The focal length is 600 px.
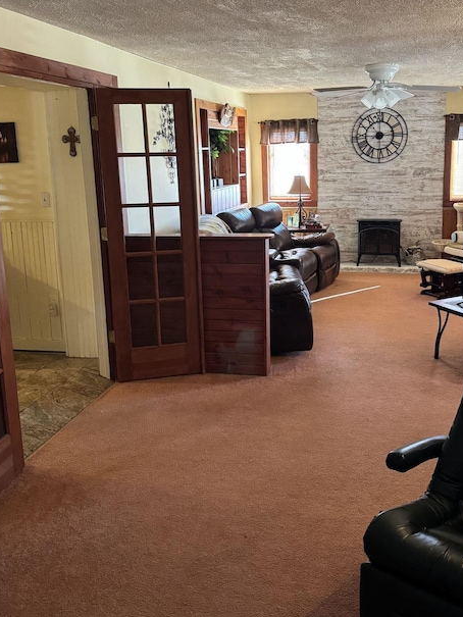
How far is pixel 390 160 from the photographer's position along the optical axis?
8326mm

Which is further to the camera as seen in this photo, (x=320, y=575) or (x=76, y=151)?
(x=76, y=151)

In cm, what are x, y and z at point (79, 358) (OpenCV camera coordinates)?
(-125, 40, 508)

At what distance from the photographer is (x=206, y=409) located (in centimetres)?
402

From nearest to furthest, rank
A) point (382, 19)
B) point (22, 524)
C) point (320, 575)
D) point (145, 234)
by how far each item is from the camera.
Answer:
point (320, 575) → point (22, 524) → point (382, 19) → point (145, 234)

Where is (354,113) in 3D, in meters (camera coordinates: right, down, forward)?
(1.75, -2.77, 8.31)

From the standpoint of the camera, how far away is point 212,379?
4.52 m

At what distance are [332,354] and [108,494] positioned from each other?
7.84 ft

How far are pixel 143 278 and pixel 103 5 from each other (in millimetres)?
1882

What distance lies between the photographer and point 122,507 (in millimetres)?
3009

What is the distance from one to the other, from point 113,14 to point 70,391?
100 inches

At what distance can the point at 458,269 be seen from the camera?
6.05 metres

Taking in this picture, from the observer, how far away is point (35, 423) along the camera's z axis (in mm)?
3963

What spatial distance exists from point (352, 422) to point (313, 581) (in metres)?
1.41

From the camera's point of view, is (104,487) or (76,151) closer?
(104,487)

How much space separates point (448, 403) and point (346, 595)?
6.29 feet

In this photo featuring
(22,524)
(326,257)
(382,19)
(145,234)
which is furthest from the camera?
(326,257)

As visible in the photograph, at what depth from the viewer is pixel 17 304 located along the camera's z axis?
520 cm

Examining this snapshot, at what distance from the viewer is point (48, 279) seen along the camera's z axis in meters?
5.03

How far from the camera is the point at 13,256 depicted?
509 centimetres

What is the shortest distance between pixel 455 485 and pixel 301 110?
7.20 metres

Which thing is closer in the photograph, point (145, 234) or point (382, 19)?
point (382, 19)

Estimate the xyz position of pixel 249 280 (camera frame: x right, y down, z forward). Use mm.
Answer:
(132, -205, 4414)
